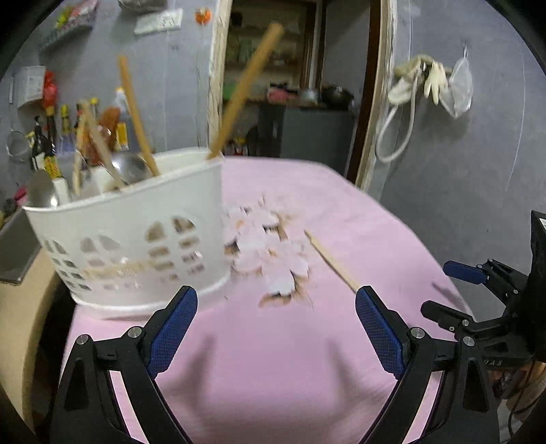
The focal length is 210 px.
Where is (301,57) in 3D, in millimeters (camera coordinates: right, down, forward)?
(260, -1667, 1496)

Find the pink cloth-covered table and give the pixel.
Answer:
(273, 376)

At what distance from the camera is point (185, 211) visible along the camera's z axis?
12.5cm

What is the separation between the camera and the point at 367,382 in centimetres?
12.5

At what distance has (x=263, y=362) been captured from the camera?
14.0 cm

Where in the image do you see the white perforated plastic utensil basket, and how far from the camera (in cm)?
(137,239), 11.4 cm

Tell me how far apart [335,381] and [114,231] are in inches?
7.47

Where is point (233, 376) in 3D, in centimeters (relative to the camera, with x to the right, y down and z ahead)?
(-3.0, 10.9, 12.7)

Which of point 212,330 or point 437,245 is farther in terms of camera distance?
point 437,245

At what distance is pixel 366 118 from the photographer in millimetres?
831

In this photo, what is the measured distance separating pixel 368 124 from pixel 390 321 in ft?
3.324

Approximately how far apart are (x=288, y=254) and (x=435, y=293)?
20.4cm

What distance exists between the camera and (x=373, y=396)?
11.3cm

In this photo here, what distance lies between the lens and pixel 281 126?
42.26 inches

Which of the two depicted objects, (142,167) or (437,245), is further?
(437,245)

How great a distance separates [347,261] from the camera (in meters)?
0.247

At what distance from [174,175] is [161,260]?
62 mm

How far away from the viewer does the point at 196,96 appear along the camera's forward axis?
1.913 feet

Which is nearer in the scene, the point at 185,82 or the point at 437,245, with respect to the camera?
the point at 185,82
